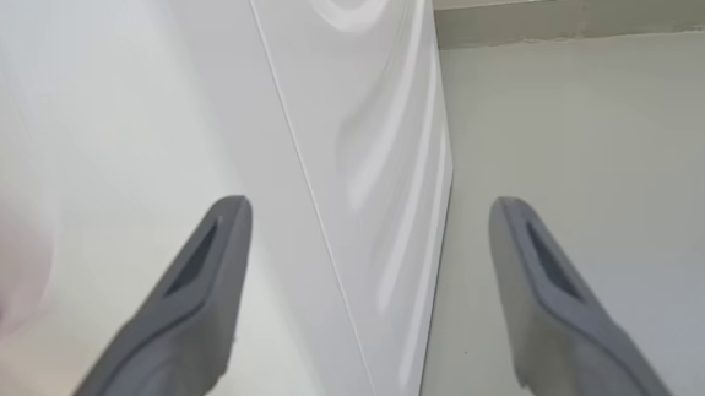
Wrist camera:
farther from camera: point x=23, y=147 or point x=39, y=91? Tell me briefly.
Point x=23, y=147, by depth.
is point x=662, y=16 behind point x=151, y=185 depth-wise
yep
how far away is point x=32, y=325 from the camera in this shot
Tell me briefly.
31.2 cm or so.
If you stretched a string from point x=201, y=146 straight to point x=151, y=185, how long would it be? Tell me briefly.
I get 3.2 cm.
